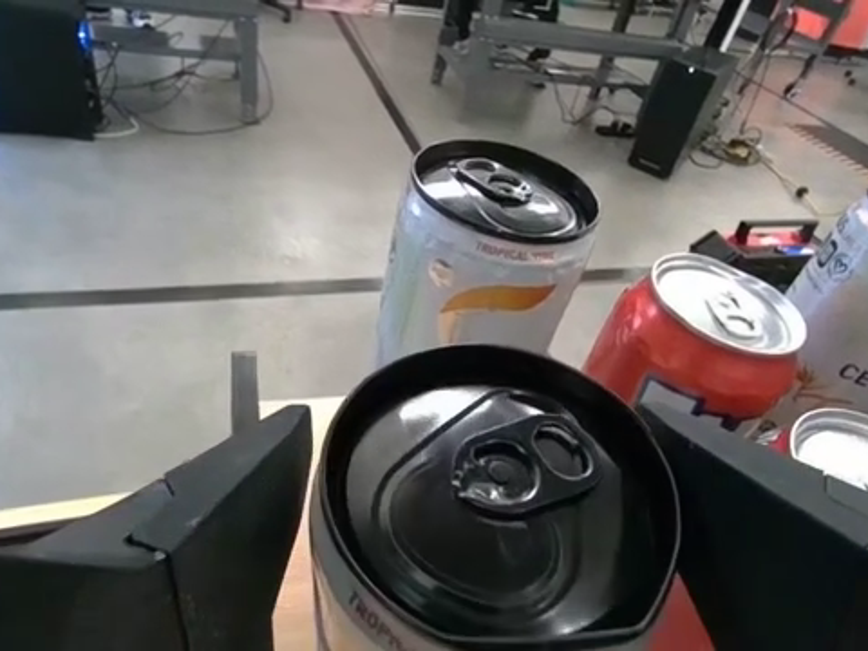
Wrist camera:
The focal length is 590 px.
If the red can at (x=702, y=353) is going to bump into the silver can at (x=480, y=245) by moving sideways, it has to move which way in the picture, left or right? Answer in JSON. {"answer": "left"}
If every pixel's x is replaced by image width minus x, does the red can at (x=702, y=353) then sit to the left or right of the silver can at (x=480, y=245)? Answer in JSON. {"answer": "left"}
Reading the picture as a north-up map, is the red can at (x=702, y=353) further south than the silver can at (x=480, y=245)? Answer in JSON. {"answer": "yes"}
